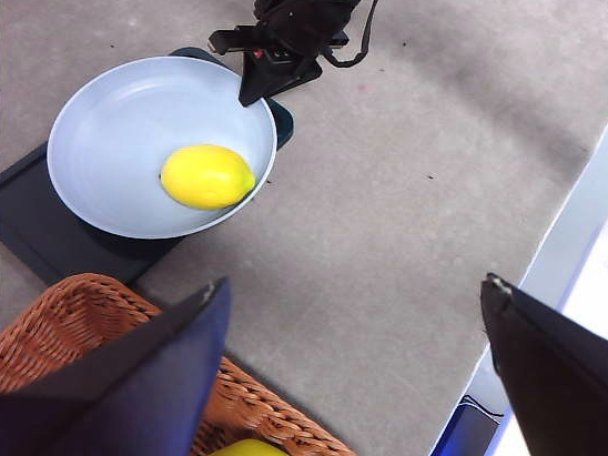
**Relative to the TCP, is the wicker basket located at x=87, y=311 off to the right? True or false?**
false

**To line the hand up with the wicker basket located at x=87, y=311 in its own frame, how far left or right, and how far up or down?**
The gripper should go 8.0 inches to the left and 5.8 inches down.

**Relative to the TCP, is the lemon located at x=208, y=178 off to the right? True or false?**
false

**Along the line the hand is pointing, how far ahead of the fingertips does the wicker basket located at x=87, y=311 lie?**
That'd be 8.3 inches.

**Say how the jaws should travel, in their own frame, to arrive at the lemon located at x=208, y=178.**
The fingertips will meet the lemon located at x=208, y=178 after a gripper-frame move of 5.1 inches to the left, 2.8 inches down and 11.6 inches forward.

